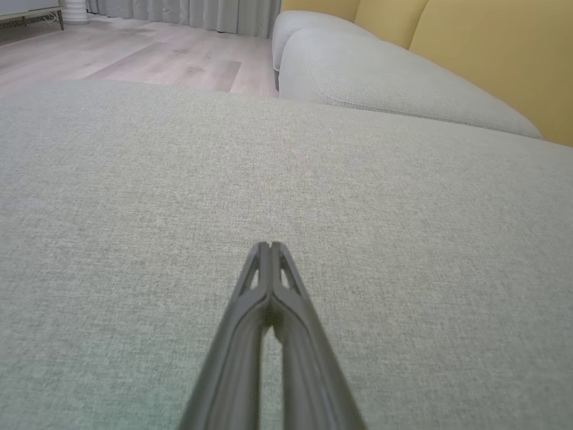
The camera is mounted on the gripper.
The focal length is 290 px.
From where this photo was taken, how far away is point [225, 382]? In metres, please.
The depth is 0.055 m.

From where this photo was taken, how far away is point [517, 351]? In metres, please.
The depth is 0.150 m.

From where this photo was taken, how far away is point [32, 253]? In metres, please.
The depth is 0.140 m.

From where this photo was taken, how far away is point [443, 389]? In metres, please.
The depth is 0.130 m.

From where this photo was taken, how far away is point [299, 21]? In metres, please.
The depth is 1.752 m.

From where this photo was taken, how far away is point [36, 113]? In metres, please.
The depth is 0.262 m.

